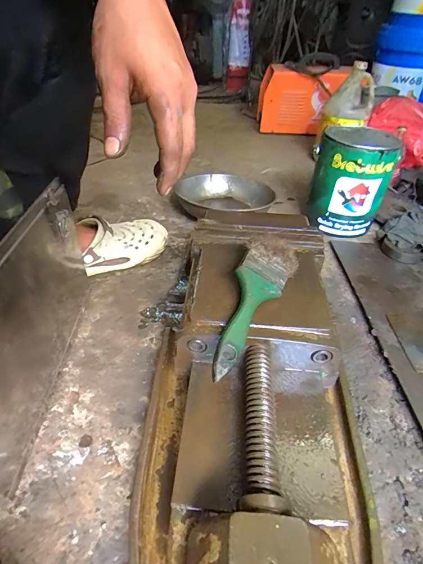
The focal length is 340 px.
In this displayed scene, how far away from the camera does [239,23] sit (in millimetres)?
2320

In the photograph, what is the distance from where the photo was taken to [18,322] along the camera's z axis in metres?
0.363

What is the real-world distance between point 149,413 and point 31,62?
39.6 cm

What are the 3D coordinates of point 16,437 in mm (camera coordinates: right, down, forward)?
(-209, 166, 359)

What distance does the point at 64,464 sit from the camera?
1.243 ft

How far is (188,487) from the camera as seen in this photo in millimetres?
294

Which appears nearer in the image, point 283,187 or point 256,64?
point 283,187

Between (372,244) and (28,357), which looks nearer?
(28,357)

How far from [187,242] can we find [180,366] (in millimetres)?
406

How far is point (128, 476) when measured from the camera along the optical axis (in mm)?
375

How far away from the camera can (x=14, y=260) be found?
34.7cm

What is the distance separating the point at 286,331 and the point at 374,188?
0.523m

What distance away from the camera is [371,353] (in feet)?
1.715

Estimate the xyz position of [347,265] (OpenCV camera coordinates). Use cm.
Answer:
(28.2, -3.3, 69.4)

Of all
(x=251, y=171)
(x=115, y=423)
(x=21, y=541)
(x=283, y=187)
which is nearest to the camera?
(x=21, y=541)

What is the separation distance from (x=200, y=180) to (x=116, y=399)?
68.8 centimetres

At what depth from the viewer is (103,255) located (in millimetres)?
611

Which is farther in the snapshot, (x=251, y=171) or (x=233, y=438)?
(x=251, y=171)

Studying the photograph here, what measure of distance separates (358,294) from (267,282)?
1.012 ft

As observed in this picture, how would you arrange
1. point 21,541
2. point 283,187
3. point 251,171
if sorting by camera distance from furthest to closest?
point 251,171, point 283,187, point 21,541

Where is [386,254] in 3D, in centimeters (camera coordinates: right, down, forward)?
(38.6, -6.1, 74.1)

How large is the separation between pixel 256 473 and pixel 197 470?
0.204 feet

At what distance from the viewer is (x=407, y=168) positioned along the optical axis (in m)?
1.130
